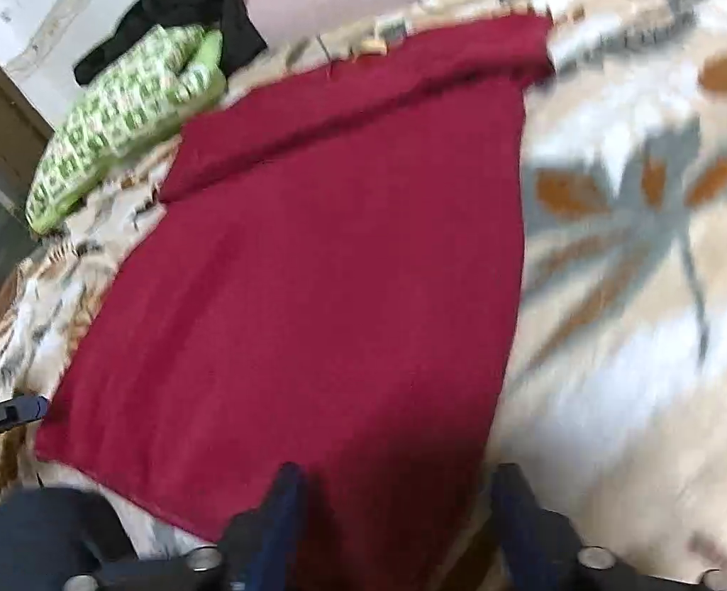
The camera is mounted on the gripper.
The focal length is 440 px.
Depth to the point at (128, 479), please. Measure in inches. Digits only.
7.5

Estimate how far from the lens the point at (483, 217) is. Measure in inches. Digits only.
7.2

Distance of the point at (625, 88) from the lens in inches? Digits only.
8.6

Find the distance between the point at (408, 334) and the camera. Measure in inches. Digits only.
6.4

